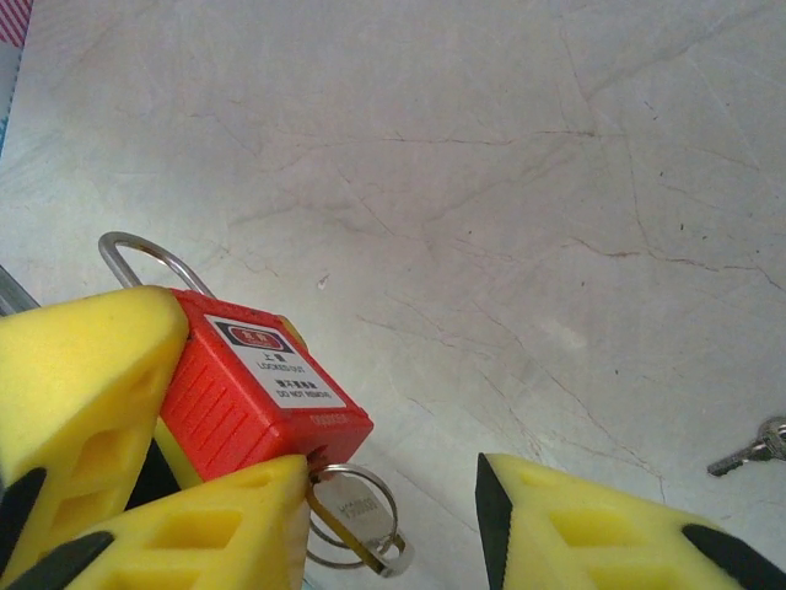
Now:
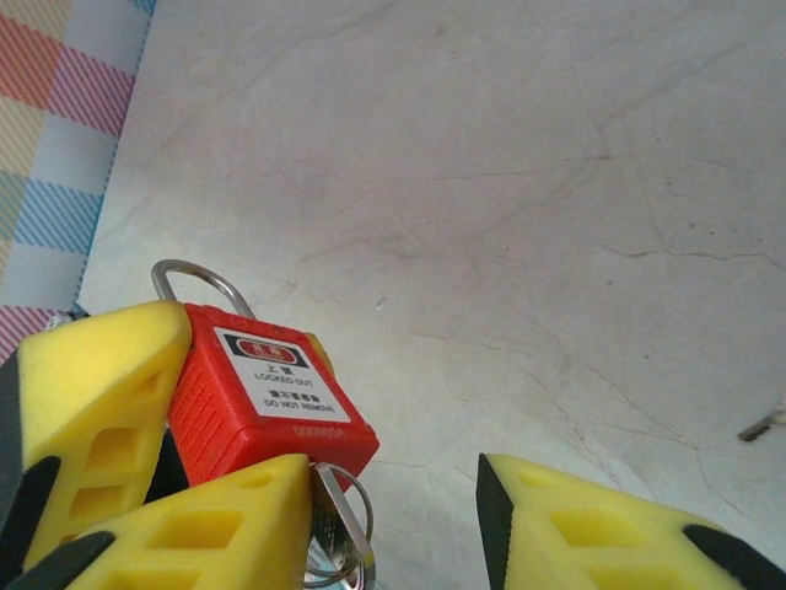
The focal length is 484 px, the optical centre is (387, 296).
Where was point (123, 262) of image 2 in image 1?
[33, 203]
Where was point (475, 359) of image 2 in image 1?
[426, 355]
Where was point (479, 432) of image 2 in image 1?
[426, 435]
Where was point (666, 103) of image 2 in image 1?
[668, 74]
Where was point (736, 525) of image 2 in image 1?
hidden
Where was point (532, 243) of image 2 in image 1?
[498, 229]
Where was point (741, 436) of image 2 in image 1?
[710, 470]
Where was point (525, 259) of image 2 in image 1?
[488, 247]
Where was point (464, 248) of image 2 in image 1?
[421, 227]
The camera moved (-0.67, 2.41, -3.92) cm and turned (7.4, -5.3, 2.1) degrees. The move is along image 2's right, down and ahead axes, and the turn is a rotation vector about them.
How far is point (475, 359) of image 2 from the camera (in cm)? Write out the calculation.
Match in image 1: (426, 355)
Lens distortion: small
With the camera's turn undone = (426, 355) rotated by (-7.4, 5.3, -2.1) degrees = (477, 419)
Parallax in y = 419 - 359 = 60 px
Pixels from centre = 419 - 296 = 123 px
Depth = (focal length · move down - pixels from centre · move ahead) / parallax = (484 · 2.41 - 123 · (-3.92)) / 60 = (1166.44 - (-482.16)) / 60 = 1648.6 / 60 = 27.5 cm
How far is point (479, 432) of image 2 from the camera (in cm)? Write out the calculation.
Match in image 1: (426, 435)
Lens distortion: small
With the camera's turn undone = (426, 435) rotated by (-7.4, 5.3, -2.1) degrees = (481, 506)
Parallax in y = 506 - 432 = 74 px
Pixels from centre = 506 - 296 = 210 px
Depth = (focal length · move down - pixels from centre · move ahead) / parallax = (484 · 2.41 - 210 · (-3.92)) / 74 = (1166.44 - (-823.2)) / 74 = 1989.64 / 74 = 26.9 cm
